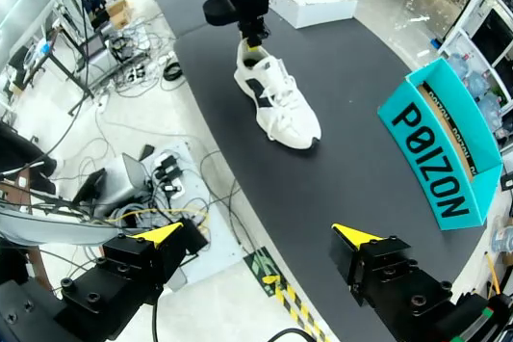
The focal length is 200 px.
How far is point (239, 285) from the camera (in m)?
1.020
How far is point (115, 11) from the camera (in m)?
1.603
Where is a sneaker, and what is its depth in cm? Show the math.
Pixel: (281, 102)
Endpoints: (255, 106), (296, 82)
Size in the image = √((296 - 255)² + (106 - 82)²) = 48 px
Physical size ≈ 10.4 cm
Distance from the camera = focal length · physical size / size in the image = 200 · 10.4 / 48 = 43.3 cm
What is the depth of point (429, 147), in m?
0.348
